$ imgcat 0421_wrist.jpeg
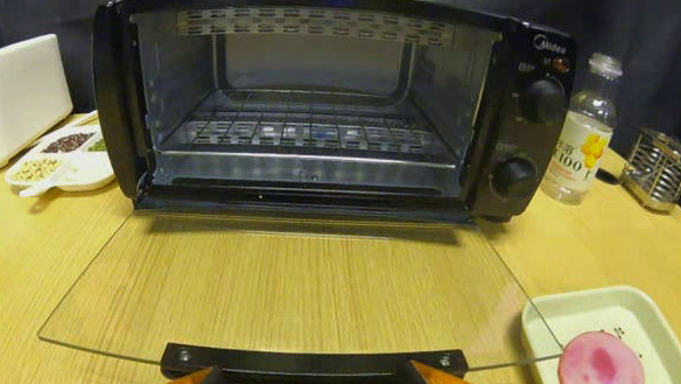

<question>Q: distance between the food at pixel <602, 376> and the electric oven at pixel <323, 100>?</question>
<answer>roughly 412 millimeters</answer>
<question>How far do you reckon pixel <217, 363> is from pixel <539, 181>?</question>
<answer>roughly 258 millimeters</answer>
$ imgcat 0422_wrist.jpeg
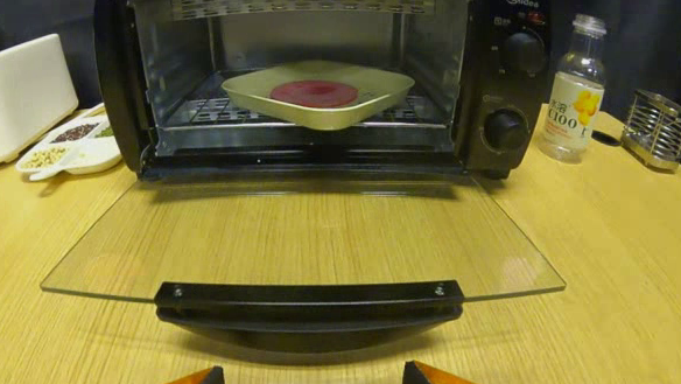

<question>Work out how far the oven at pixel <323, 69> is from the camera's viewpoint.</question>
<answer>roughly 381 millimeters</answer>
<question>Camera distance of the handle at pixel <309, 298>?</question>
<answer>roughly 146 millimeters</answer>
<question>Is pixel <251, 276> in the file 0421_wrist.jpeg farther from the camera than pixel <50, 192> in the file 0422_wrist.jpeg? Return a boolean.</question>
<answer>false</answer>
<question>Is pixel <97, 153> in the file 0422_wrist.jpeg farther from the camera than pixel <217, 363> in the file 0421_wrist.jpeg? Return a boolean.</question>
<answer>true</answer>
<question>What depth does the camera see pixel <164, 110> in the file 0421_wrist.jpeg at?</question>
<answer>roughly 273 millimeters</answer>
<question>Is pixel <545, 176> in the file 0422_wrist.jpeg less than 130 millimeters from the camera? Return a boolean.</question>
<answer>false</answer>
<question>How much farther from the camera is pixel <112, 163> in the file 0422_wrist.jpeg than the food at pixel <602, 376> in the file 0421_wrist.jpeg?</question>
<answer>154 millimeters</answer>
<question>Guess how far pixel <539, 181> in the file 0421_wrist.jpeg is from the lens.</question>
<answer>roughly 260 millimeters</answer>
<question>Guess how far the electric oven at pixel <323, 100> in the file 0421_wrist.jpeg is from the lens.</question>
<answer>roughly 430 millimeters</answer>
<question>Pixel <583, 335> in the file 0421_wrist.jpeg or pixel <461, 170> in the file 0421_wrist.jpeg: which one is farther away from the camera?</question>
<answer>pixel <461, 170> in the file 0421_wrist.jpeg</answer>
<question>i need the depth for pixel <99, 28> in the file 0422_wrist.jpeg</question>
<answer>roughly 202 millimeters</answer>
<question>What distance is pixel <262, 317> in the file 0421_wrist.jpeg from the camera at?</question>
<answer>roughly 206 millimeters</answer>
